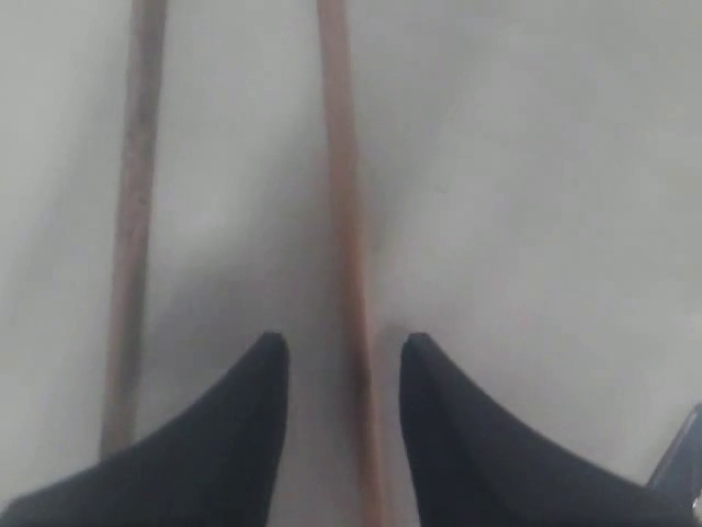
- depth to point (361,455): 5.9in.
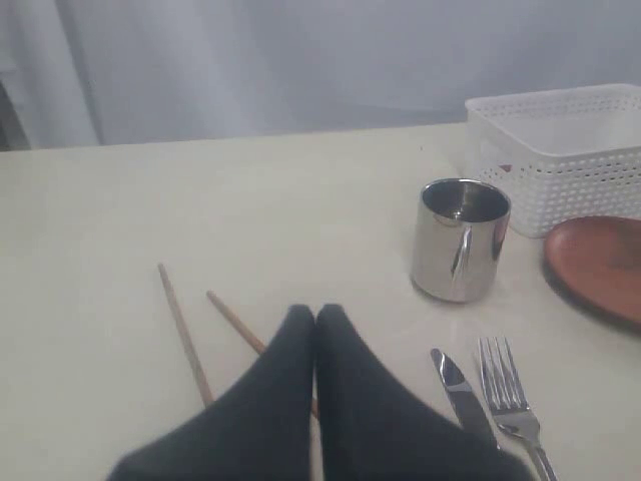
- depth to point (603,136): 23.9in.
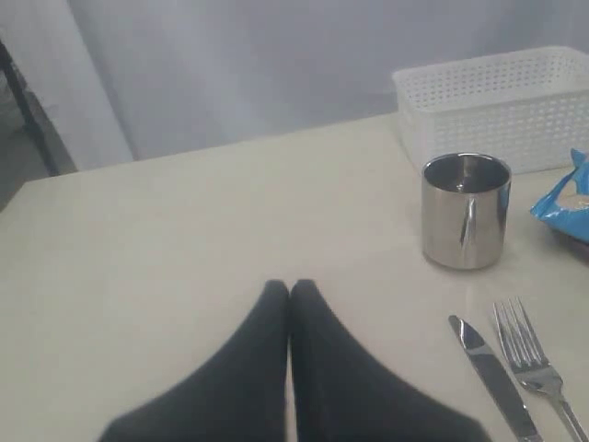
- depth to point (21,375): 14.0in.
